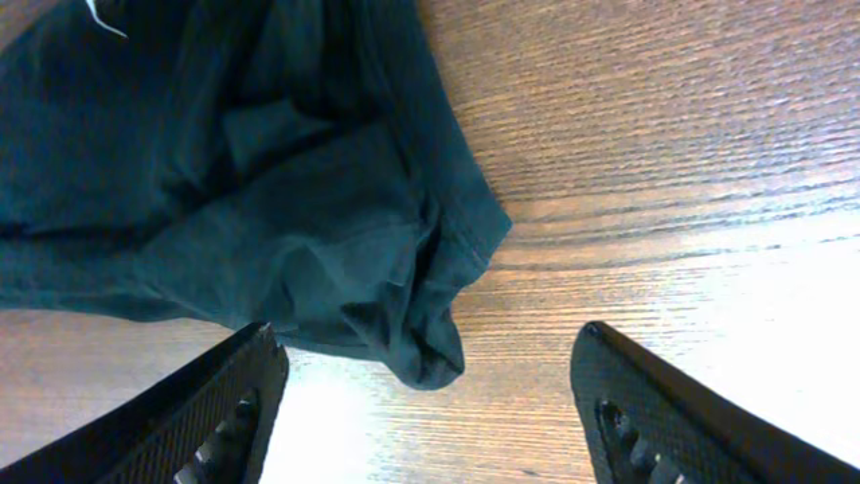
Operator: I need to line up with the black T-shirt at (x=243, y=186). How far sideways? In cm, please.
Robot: Left: 8.6 cm
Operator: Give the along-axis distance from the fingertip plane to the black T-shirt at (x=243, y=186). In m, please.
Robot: 0.124 m
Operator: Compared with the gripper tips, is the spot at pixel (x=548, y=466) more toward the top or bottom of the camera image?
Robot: Bottom
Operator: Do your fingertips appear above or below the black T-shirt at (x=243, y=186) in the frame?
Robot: Below
